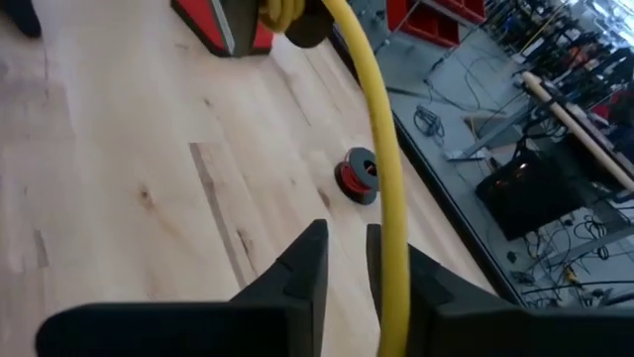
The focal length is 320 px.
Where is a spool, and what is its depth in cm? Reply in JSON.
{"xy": [355, 170], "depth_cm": 38.5}
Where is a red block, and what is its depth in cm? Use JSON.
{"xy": [203, 23], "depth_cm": 41.5}
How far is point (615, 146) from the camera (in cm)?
200.4
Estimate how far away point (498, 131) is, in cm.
256.4
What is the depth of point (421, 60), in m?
3.629
